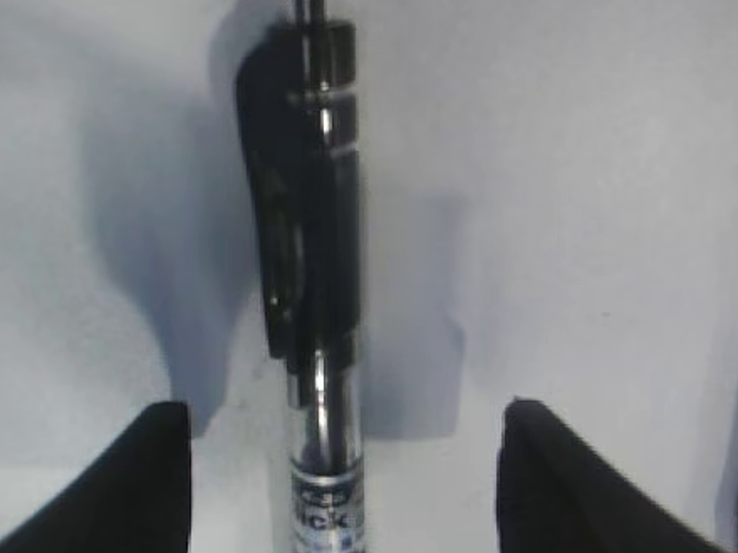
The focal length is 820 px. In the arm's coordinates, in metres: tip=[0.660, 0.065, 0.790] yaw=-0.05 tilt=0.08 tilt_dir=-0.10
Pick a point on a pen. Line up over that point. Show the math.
Pen: at (292, 82)
Going straight down, the gripper lands at: (342, 446)
Offset right in the image ~ -0.007 m
Offset up in the image ~ 0.055 m
Image right, in the arm's axes = (cos(yaw), sin(yaw)) = (cos(-0.05), sin(-0.05)) = (0.999, -0.050)
Image up, in the arm's axes = (-sin(yaw), cos(yaw)) = (0.050, 0.999)
Move = offset right * image right + offset up * image up = -0.007 * (0.999, -0.050) + 0.055 * (0.050, 0.999) = (-0.004, 0.055) m
Goal = tip + move = (0.660, 0.065) + (-0.004, 0.055) = (0.656, 0.120) m
Length of the move = sqrt((-0.004)**2 + 0.055**2) = 0.055 m
Lined up before moving (within 0.02 m)? 0.055 >= 0.02, so no
